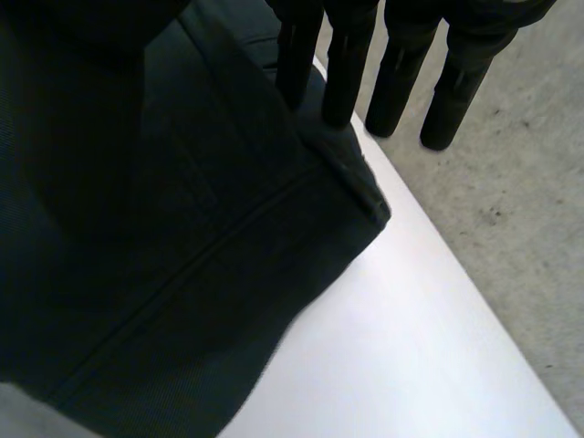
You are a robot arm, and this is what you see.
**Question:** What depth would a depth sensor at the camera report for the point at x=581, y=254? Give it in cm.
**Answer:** 41.3

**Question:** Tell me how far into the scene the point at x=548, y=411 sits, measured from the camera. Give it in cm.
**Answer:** 40.6

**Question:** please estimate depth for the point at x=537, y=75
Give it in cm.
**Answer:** 43.9

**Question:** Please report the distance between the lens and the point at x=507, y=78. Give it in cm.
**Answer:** 45.9

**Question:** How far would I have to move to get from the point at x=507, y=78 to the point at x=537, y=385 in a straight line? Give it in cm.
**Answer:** 38.0

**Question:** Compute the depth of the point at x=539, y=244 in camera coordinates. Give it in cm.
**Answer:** 43.8

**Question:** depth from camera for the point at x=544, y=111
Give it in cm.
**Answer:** 43.5

